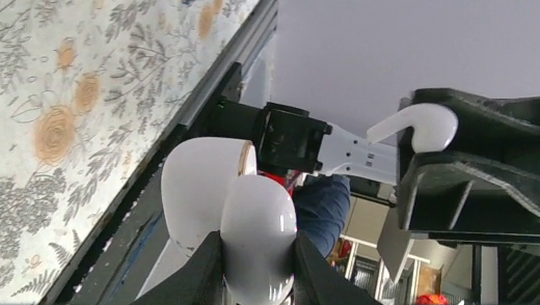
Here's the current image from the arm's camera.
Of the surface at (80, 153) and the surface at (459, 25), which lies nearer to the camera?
the surface at (80, 153)
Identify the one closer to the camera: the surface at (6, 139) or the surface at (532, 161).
the surface at (532, 161)
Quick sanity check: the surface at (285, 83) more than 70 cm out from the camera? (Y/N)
Y
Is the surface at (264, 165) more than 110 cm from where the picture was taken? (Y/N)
N
